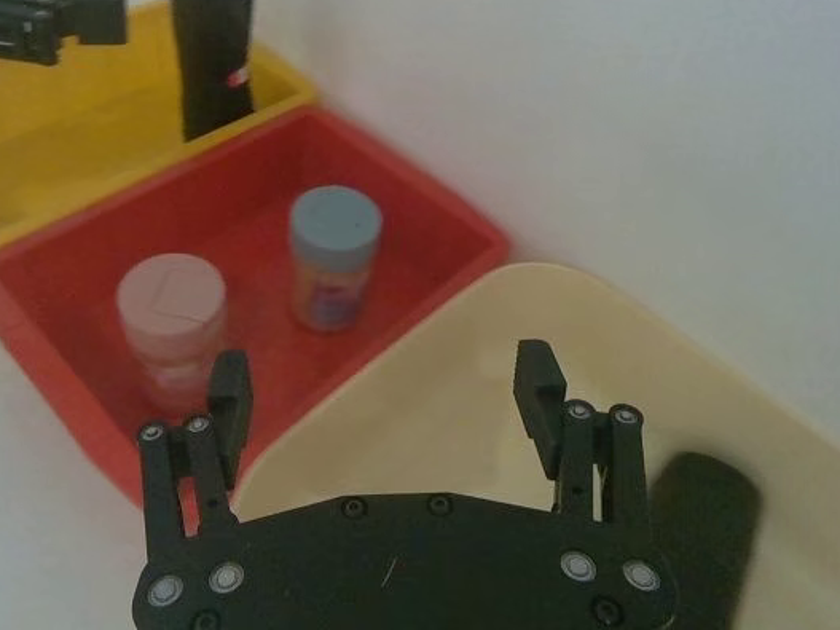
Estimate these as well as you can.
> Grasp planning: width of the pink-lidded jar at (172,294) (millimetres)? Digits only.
44
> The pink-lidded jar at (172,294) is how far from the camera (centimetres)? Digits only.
29.3
